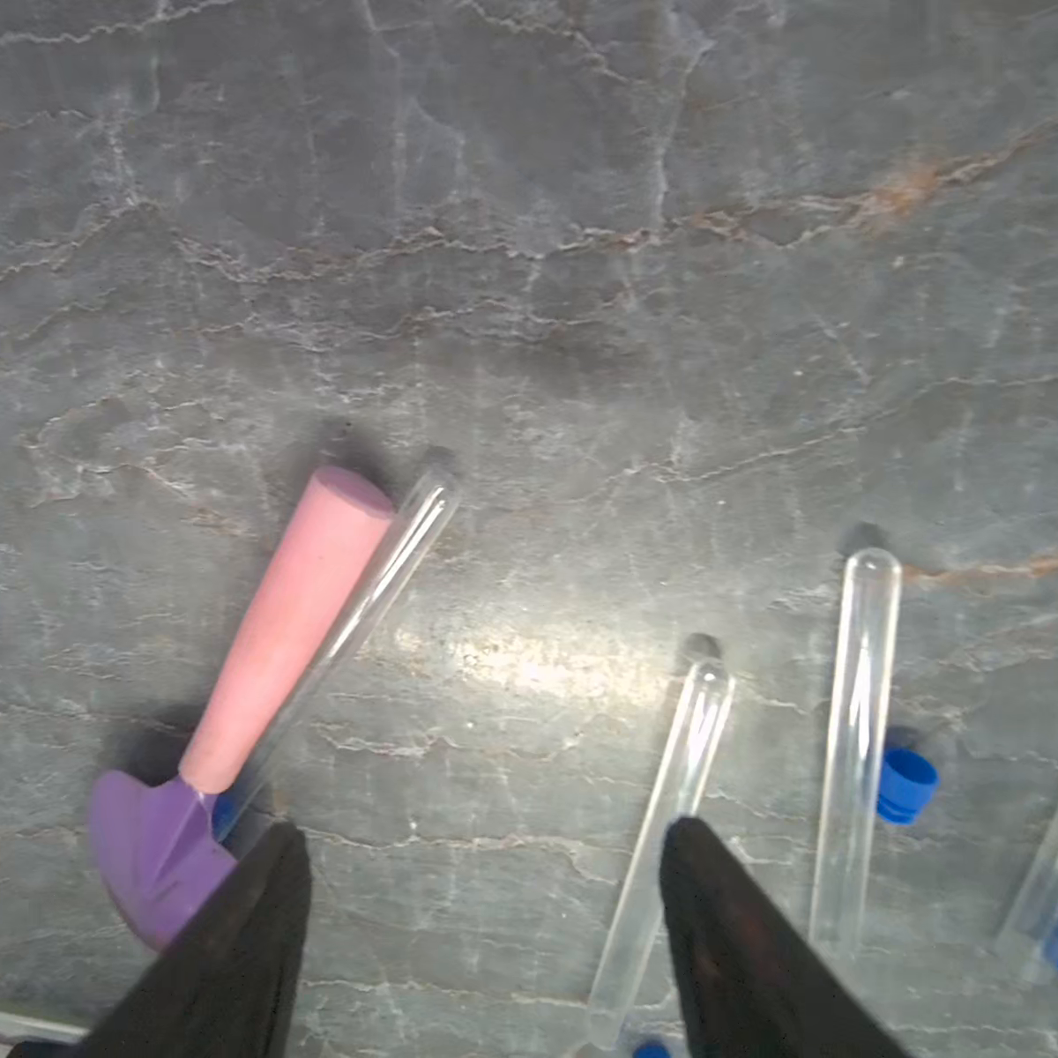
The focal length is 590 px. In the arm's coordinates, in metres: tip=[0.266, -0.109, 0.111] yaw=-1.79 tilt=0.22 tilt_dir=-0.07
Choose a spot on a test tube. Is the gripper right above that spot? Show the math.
Test tube: at (710, 685)
Going straight down, the gripper lands at: (483, 607)
Gap right in the image ≈ 0.073 m
Gap up in the image ≈ -0.024 m
Image right, in the arm's axes = (cos(yaw), sin(yaw)) = (cos(-1.79), sin(-1.79)) = (-0.217, -0.976)
Image up, in the arm's axes = (-sin(yaw), cos(yaw)) = (0.976, -0.217)
Move = gap right × image right + gap up × image up = 0.073 × (-0.217, -0.976) + (-0.024) × (0.976, -0.217) = (-0.039, -0.066) m
Goal = tip + move = (0.266, -0.109) + (-0.039, -0.066) = (0.227, -0.175) m
Length of the move = √((-0.039)² + (-0.066)²) = 0.077 m
Lined up (within 0.02 m)? 0.077 ≥ 0.02, so no
